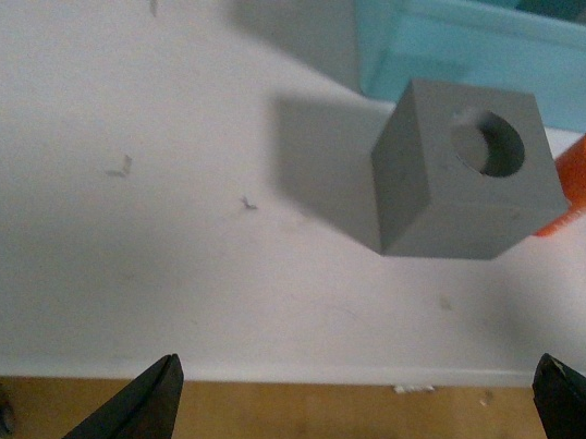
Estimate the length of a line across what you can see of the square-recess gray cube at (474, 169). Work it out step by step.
Actual span ≈ 12.1 cm
Endpoints: (373, 166), (557, 173)
Span in the image = √((557 - 373)² + (173 - 166)²) = 184 px
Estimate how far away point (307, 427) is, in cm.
99.7
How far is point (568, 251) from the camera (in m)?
0.347
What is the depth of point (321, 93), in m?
0.356
